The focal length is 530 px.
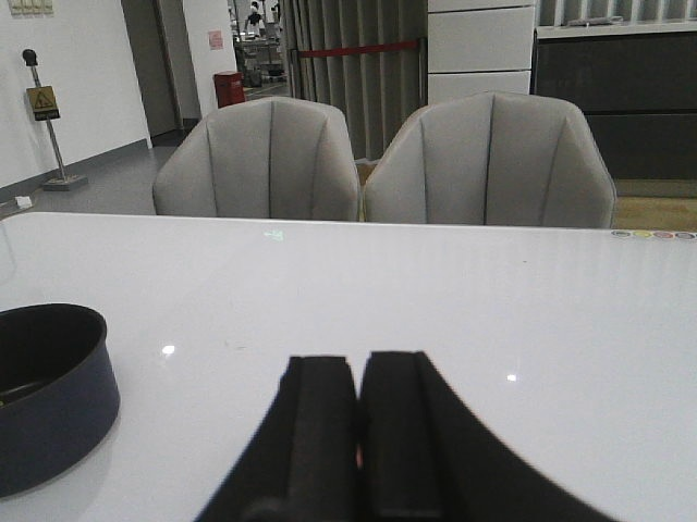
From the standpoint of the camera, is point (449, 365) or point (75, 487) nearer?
point (75, 487)

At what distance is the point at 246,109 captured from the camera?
1.272m

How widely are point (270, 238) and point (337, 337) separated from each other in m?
0.333

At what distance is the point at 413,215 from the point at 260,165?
0.391 meters

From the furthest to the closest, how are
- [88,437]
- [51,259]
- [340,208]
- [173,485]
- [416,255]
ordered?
[340,208]
[51,259]
[416,255]
[88,437]
[173,485]

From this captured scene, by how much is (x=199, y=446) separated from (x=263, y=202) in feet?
2.881

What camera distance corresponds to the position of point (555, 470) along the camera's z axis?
16.24 inches

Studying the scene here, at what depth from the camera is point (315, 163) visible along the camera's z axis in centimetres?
119.9

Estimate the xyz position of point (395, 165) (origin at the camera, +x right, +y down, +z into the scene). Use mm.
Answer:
(106, -174, 1125)

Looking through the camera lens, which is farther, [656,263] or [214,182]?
[214,182]

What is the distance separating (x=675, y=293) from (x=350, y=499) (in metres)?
0.693

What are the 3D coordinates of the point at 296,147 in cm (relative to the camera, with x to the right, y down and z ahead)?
(-11.2, -23.2, 122.7)

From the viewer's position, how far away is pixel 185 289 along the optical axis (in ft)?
2.424

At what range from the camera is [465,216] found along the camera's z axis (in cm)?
116.2

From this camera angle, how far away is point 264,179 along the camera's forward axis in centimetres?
128.0

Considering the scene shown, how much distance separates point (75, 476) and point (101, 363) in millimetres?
90

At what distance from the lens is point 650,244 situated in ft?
2.517

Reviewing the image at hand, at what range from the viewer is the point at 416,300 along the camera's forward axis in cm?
66.7

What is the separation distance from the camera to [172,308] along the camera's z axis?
69.4 cm

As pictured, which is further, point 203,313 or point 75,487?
point 203,313

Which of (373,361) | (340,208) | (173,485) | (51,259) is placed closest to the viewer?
(373,361)

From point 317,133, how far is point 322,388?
113.9 centimetres

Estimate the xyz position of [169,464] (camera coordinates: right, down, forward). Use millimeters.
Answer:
(-144, 178, 443)
